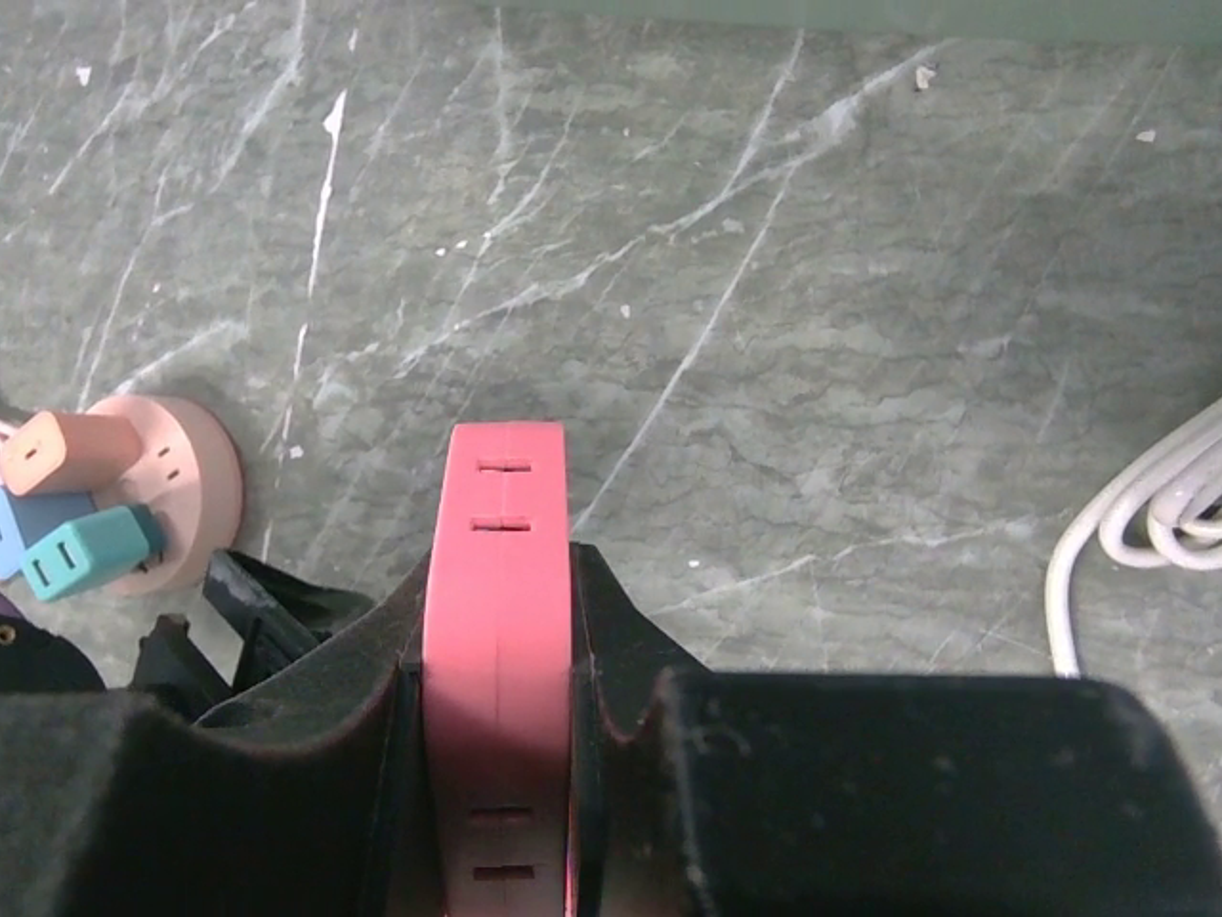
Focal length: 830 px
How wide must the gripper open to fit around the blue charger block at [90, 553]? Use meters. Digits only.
0.032

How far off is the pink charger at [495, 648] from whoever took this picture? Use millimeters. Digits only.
89

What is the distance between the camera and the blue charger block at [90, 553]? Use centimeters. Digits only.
35.5

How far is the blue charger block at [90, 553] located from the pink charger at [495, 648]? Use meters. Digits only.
0.329

